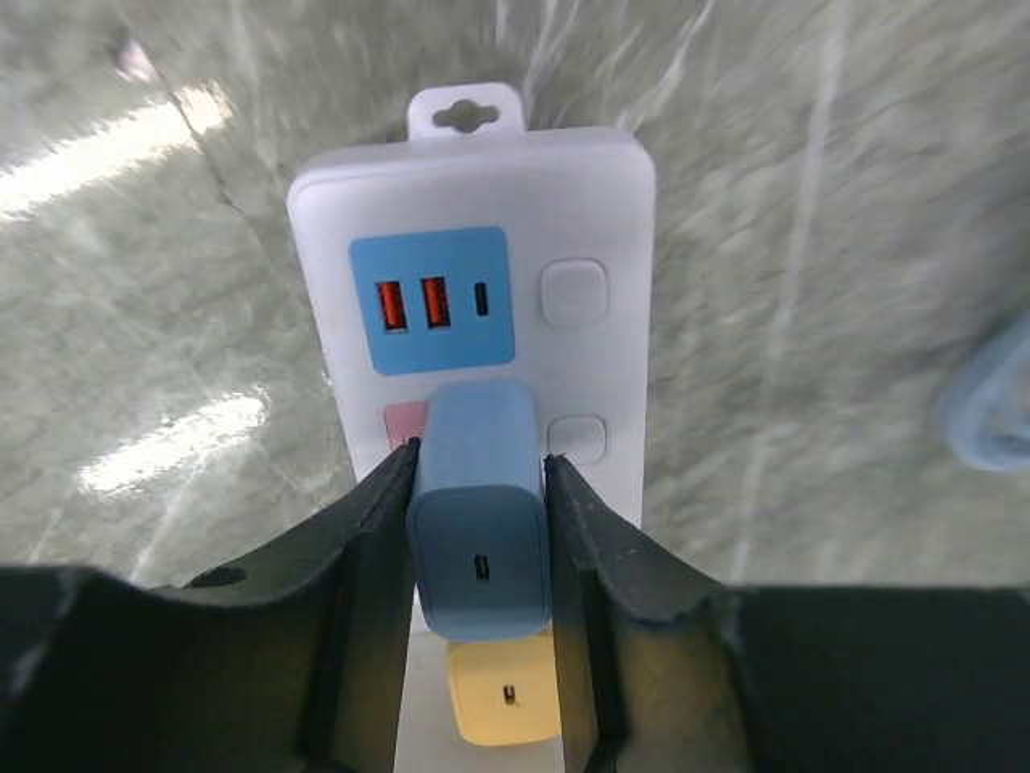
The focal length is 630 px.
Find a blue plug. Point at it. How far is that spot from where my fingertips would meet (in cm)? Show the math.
Where the fingertips would meet: pixel (487, 465), depth ≈ 14.9 cm
Blue plug: pixel (477, 516), depth ≈ 12.1 cm
Forward = object depth - fingertip depth = 12.1 - 14.9 = -2.8 cm
Right of the fingertips ≈ -0.1 cm
Down from the fingertips ≈ 0.6 cm
Distance = √(forward² + right² + down²) = √((-2.8)² + (-0.1)² + 0.6²) = 2.9 cm
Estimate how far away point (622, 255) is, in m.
0.139
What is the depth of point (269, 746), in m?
0.064
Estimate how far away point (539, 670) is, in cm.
14.4
